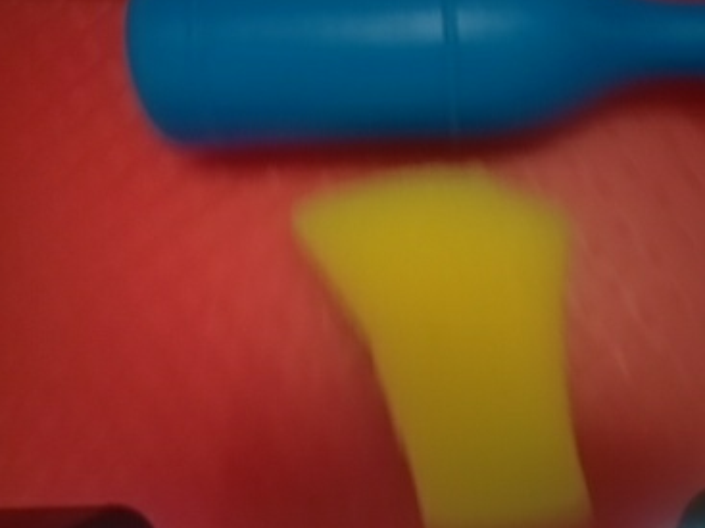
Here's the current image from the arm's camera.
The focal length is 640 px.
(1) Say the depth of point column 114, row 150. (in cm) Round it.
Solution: approximately 15 cm
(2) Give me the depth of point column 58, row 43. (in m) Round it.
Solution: approximately 0.15 m
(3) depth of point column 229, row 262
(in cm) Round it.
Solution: approximately 14 cm
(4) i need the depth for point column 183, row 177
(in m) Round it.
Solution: approximately 0.14 m
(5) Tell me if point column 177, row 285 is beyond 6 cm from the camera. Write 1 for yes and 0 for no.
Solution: 1
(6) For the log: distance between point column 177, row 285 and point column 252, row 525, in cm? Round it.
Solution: approximately 5 cm
